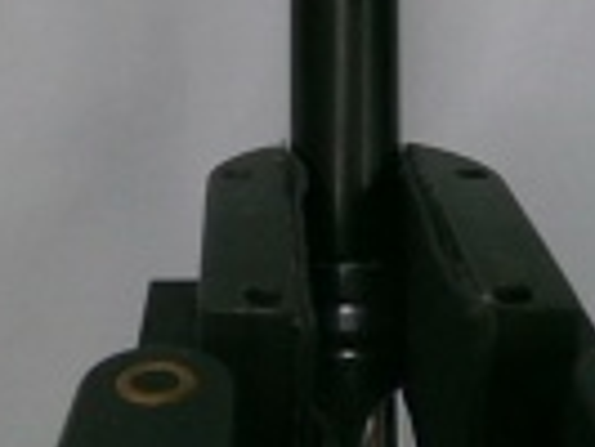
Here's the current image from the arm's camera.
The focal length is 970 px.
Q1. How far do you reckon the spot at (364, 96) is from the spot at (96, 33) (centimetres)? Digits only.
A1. 6.5

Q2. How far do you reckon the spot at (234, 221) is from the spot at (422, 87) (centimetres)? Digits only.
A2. 6.5

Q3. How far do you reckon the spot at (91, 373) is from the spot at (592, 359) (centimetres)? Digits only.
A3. 3.7

